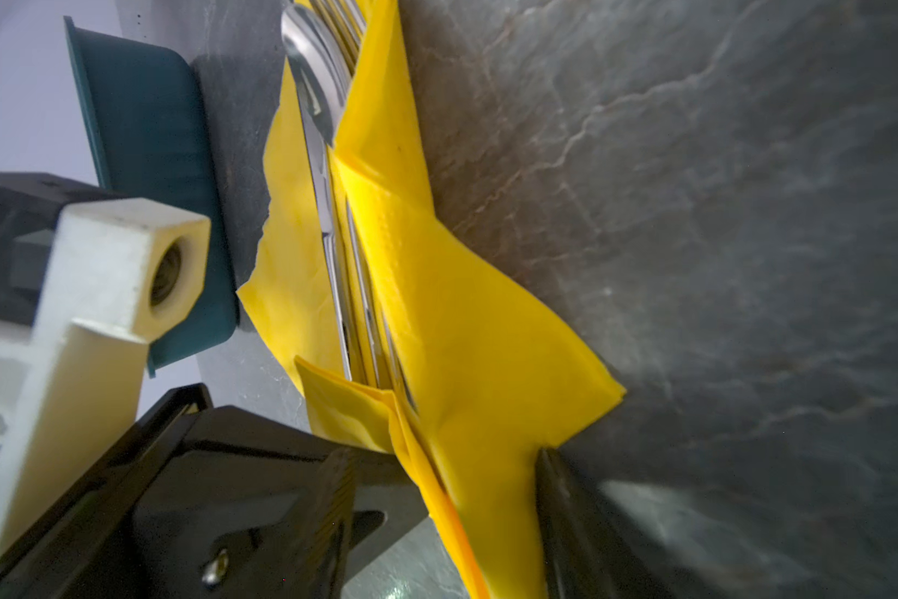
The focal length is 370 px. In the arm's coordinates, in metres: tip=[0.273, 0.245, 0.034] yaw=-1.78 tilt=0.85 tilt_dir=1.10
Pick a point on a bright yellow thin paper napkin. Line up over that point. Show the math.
Bright yellow thin paper napkin: at (509, 382)
Spot straight below the gripper: (493, 427)
Error right in the image ≈ 0.011 m
Error up in the image ≈ 0.023 m
Image right, in the arm's axes = (cos(yaw), sin(yaw)) = (cos(-1.78), sin(-1.78)) = (-0.208, -0.978)
Image up, in the arm's axes = (-sin(yaw), cos(yaw)) = (0.978, -0.208)
Move = error right × image right + error up × image up = 0.011 × (-0.208, -0.978) + 0.023 × (0.978, -0.208) = (0.020, -0.016) m
Goal = tip + move = (0.273, 0.245) + (0.020, -0.016) = (0.293, 0.229) m
Length of the move = √(0.020² + (-0.016)²) = 0.026 m
Lined up before the move (within 0.02 m)? 0.026 ≥ 0.02, so no
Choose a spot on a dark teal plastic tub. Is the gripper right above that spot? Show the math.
Dark teal plastic tub: at (134, 79)
Spot straight below the gripper: (493, 427)
Error right in the image ≈ -0.275 m
Error up in the image ≈ 0.115 m
Image right, in the arm's axes = (cos(yaw), sin(yaw)) = (cos(-1.78), sin(-1.78)) = (-0.208, -0.978)
Image up, in the arm's axes = (-sin(yaw), cos(yaw)) = (0.978, -0.208)
Move = error right × image right + error up × image up = -0.275 × (-0.208, -0.978) + 0.115 × (0.978, -0.208) = (0.170, 0.245) m
Goal = tip + move = (0.273, 0.245) + (0.170, 0.245) = (0.443, 0.490) m
Length of the move = √(0.170² + 0.245²) = 0.298 m
Lined up (within 0.02 m)? 0.298 ≥ 0.02, so no
